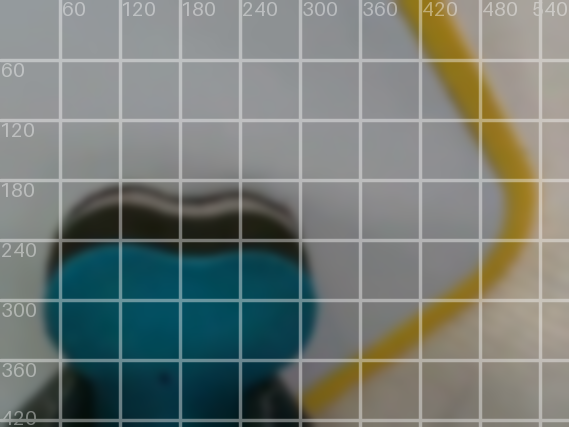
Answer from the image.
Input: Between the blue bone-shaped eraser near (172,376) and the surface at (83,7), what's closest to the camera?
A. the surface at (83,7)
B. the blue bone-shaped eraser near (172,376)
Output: B
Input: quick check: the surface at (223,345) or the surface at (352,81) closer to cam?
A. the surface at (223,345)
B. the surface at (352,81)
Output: A
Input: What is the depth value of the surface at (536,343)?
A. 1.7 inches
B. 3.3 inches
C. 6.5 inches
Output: C
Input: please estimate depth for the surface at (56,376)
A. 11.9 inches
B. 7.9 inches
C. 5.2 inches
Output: C
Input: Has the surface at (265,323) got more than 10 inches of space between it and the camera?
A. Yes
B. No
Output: B
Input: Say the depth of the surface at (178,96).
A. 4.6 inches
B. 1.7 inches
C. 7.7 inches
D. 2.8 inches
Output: C
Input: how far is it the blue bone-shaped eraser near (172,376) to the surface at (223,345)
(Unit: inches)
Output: 0.4 inches
